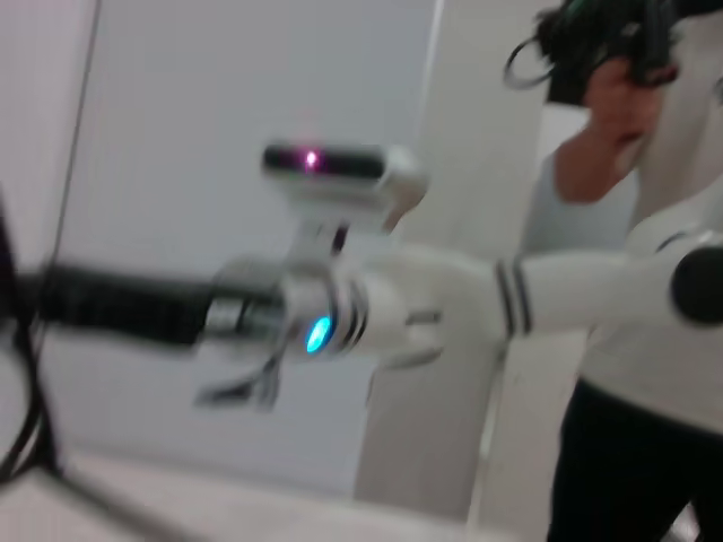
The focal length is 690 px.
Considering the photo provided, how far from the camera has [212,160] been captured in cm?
79.6

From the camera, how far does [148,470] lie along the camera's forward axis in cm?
78.3

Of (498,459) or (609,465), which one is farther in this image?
(498,459)

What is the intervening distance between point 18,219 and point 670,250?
616 mm

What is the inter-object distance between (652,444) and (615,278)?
611 mm

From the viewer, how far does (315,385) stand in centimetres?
80.7

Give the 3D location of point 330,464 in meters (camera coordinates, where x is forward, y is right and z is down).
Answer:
(0.815, -0.028, 0.225)

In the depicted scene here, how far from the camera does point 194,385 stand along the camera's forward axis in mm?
807

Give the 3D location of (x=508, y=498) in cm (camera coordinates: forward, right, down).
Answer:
(181.0, 40.4, 58.6)

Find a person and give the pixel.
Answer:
[581, 216]

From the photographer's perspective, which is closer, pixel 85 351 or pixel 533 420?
pixel 85 351

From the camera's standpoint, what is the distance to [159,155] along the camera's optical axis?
799 mm

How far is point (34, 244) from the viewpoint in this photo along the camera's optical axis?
76.1 cm

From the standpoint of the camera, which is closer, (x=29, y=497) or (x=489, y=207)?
(x=29, y=497)

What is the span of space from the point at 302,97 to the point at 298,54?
49 mm

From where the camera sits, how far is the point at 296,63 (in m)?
0.79

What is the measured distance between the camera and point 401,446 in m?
1.74

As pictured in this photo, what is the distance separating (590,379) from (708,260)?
63.7 cm
